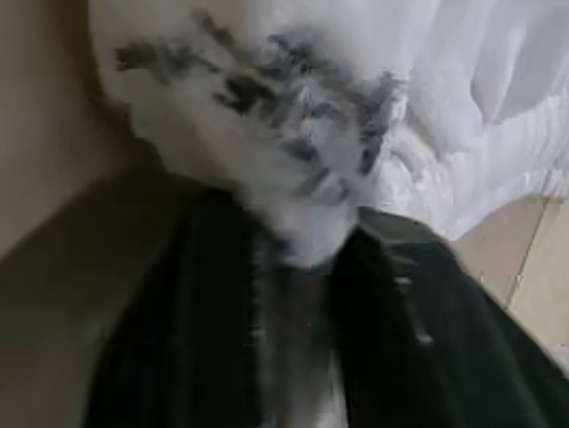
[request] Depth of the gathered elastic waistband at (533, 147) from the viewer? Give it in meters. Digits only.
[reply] 0.194
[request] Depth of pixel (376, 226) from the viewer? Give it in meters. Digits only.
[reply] 0.079
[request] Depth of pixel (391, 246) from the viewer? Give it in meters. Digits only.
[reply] 0.075
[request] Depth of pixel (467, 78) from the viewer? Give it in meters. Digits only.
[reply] 0.132
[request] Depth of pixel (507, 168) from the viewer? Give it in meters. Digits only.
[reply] 0.180
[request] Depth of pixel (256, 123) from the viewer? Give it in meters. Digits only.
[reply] 0.073
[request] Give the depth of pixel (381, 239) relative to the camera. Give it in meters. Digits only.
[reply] 0.076
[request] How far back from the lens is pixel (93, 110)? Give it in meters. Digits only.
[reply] 0.077
